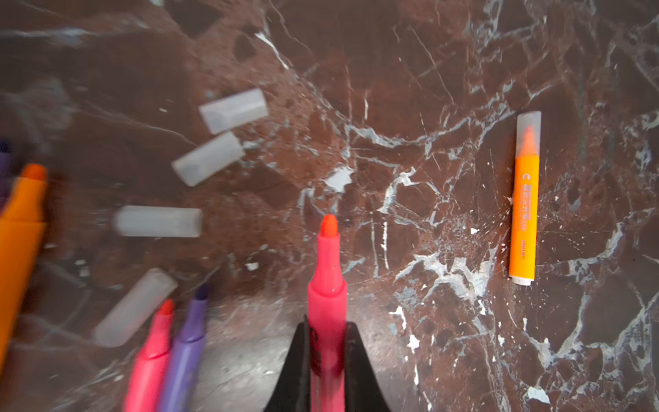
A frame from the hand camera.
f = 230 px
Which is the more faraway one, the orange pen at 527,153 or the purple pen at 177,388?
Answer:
the orange pen
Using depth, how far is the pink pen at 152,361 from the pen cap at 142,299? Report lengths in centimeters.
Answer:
3.0 cm
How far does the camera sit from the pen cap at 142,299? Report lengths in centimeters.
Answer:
12.1 cm
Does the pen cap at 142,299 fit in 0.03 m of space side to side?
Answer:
yep
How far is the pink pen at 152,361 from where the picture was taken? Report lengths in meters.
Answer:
0.119 m
